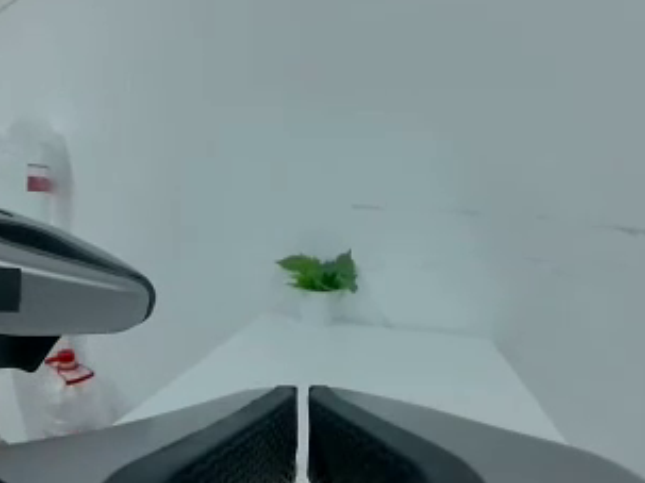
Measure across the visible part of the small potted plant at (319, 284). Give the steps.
Real size ≈ 15.7 cm
Edge pixels: (298, 294), (357, 268)
Size in pixels = √((357 − 298)² + (294 − 268)²) = 64 px
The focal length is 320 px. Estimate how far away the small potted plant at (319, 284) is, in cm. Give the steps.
Depth = focal length × real size / size in pixels = 320 × 15.7 / 64 = 78.5 cm
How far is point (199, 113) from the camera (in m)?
0.891
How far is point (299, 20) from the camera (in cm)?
80.9
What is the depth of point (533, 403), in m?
0.446
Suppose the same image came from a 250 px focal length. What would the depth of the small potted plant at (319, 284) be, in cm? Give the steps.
Depth = focal length × real size / size in pixels = 250 × 15.7 / 64 = 61.3 cm
